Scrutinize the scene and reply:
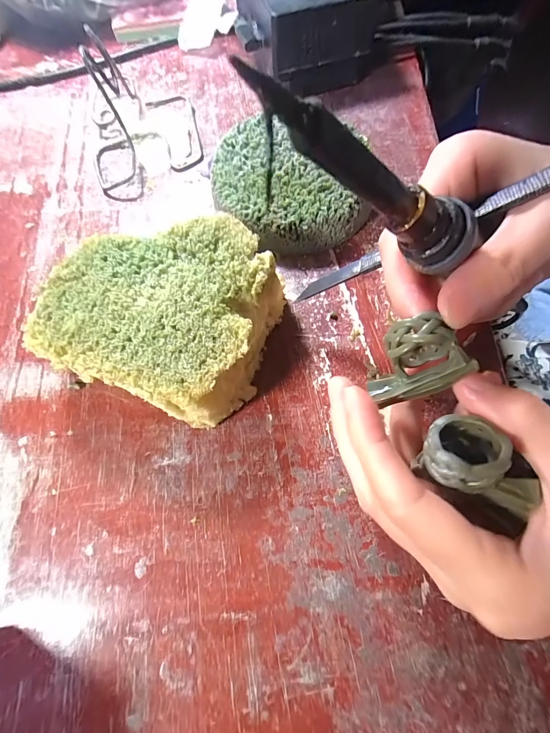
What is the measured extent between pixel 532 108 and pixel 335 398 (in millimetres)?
2156

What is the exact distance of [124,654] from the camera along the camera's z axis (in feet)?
0.444

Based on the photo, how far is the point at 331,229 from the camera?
7.76 inches

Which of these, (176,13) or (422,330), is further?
(176,13)

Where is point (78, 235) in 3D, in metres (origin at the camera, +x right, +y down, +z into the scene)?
(-0.129, -0.086, 0.227)

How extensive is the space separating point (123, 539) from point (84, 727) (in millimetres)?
70

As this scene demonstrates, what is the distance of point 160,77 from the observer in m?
0.284

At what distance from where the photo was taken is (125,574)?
0.147 metres

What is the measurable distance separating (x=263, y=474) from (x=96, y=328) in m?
0.103

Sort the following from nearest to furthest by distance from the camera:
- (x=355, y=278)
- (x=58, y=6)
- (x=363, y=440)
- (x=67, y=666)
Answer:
(x=363, y=440), (x=67, y=666), (x=355, y=278), (x=58, y=6)

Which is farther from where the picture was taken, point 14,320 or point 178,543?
point 14,320

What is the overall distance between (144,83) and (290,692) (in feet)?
1.354

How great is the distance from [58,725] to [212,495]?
0.105 m

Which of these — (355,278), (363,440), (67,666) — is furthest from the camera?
(355,278)

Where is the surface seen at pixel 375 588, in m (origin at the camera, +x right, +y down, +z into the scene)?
(0.045, 0.100, 0.135)

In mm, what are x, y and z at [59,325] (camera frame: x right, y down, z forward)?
(-96, -18, 152)

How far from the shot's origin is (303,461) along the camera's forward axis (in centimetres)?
16.0

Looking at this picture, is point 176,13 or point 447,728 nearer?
point 447,728

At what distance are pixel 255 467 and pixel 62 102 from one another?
32.6cm

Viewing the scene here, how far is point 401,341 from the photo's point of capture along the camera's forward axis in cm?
11.3

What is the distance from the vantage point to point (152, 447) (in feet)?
0.553

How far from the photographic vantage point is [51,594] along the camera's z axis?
14.7 cm

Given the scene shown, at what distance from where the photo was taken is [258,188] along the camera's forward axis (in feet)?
0.657
